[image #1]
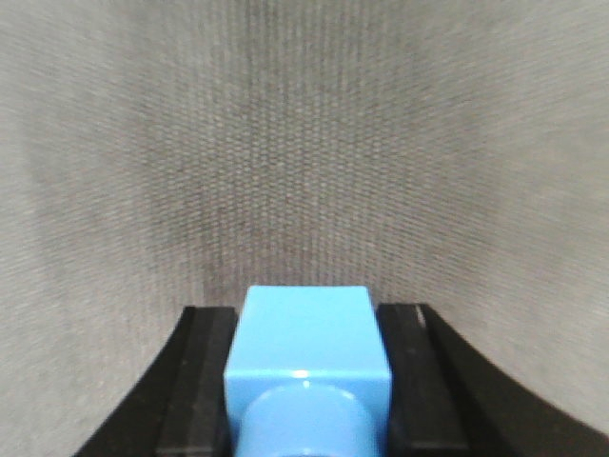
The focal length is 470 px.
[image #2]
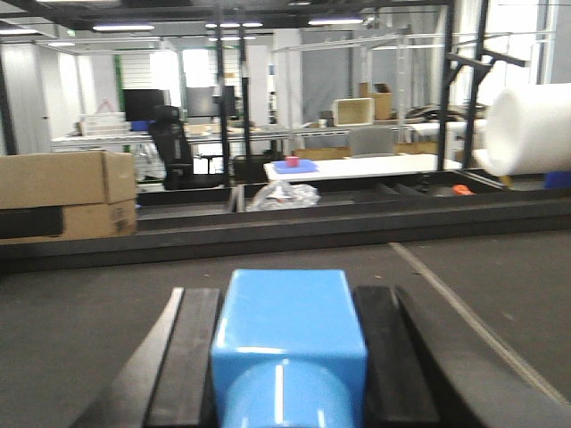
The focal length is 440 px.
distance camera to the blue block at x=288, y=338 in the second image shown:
8.4 centimeters
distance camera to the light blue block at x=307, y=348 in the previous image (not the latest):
8.7 centimeters
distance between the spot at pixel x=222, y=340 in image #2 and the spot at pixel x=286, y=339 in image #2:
1.2 centimeters
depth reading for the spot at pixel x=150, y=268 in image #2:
107.9 centimeters
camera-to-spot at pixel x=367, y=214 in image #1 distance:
13.8 centimeters
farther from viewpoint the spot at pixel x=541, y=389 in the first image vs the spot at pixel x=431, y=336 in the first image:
the spot at pixel x=541, y=389 in the first image
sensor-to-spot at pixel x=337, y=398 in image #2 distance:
7.7 centimeters
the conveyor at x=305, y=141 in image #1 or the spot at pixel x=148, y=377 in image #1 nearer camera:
the spot at pixel x=148, y=377 in image #1
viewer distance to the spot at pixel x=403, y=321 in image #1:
9.9 centimeters
